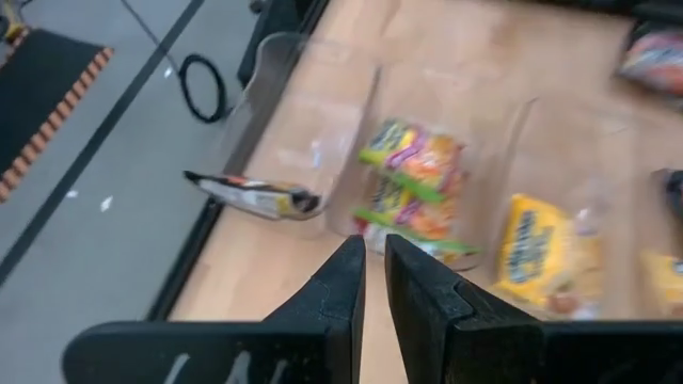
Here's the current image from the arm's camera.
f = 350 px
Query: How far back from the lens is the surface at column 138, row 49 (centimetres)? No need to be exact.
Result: 178 centimeters
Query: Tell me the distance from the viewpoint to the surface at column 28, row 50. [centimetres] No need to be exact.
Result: 177 centimeters
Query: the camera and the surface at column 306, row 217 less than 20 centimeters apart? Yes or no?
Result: no
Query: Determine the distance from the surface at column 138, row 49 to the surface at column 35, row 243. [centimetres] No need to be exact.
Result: 105 centimeters
